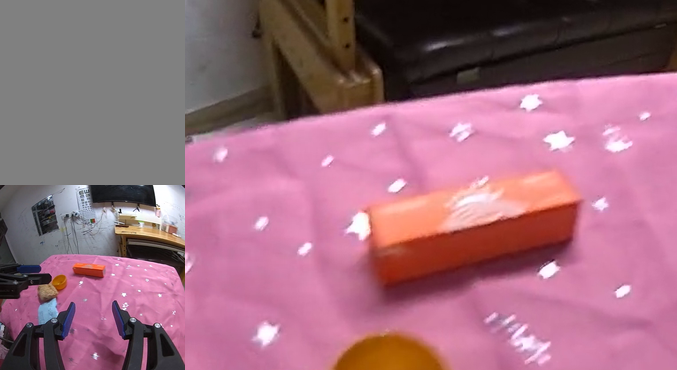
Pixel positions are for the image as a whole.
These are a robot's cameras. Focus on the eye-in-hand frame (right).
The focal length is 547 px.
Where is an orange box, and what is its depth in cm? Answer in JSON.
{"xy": [473, 226], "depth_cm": 22.0}
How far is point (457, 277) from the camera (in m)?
0.232
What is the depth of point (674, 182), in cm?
28.1
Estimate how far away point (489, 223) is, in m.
0.222
